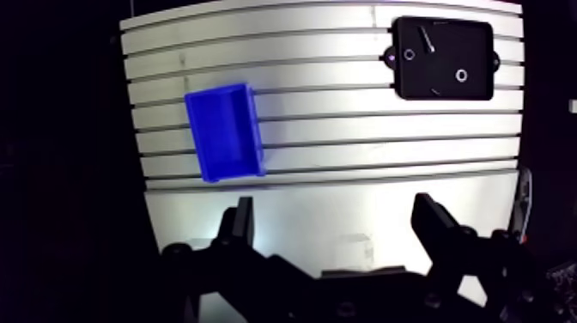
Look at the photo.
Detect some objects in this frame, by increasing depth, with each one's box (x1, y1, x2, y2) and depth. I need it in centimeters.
- metal ring: [455, 69, 468, 82]; 52.5 cm
- blue plastic bin: [185, 83, 265, 182]; 58.8 cm

